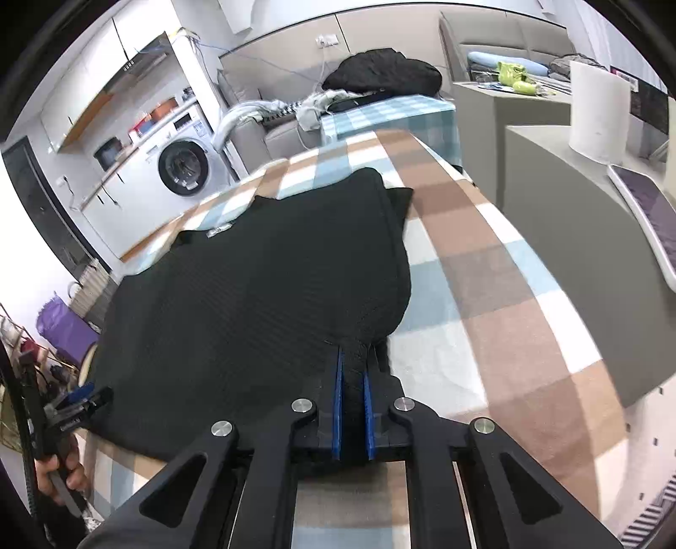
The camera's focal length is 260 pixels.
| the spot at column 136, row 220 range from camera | 188.5 cm |
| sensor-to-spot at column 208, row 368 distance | 18.8 cm |
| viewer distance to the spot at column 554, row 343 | 13.1 cm |
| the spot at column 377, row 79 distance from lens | 119.7 cm |
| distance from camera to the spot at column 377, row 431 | 6.9 cm |
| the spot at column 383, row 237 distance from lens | 22.4 cm |
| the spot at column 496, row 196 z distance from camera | 65.4 cm |
